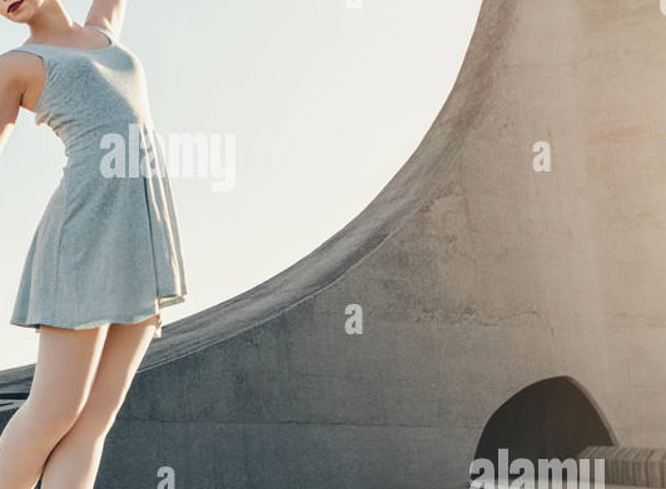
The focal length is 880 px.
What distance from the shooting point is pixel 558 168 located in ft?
44.4

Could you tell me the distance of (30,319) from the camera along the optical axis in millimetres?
2490

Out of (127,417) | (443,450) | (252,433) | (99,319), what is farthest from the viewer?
(443,450)

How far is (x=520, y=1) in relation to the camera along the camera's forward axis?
48.0 ft

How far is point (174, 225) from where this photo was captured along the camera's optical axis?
2744 mm

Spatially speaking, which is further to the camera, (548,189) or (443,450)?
(548,189)

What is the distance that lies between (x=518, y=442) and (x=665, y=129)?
5256 mm

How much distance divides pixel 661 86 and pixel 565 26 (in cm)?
164

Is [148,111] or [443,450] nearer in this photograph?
[148,111]

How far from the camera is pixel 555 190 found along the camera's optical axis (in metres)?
13.4

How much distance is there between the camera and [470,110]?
1346cm

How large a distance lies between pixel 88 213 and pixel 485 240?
10.1 meters

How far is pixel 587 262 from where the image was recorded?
43.3ft

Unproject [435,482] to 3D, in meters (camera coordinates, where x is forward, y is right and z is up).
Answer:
(10.52, 1.10, -2.72)

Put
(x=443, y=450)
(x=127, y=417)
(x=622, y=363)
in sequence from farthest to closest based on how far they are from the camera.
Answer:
(x=622, y=363), (x=443, y=450), (x=127, y=417)

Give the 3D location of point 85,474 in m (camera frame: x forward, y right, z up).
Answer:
(2.58, -0.75, -0.70)

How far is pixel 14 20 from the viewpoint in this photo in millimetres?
2745

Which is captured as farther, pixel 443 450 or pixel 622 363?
pixel 622 363

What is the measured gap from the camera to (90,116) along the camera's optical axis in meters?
2.59

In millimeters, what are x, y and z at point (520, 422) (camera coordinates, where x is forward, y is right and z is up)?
(15018, 2898, -2849)

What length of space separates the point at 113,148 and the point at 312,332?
23.5ft

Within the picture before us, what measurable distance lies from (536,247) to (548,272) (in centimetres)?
38

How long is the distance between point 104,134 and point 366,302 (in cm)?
799
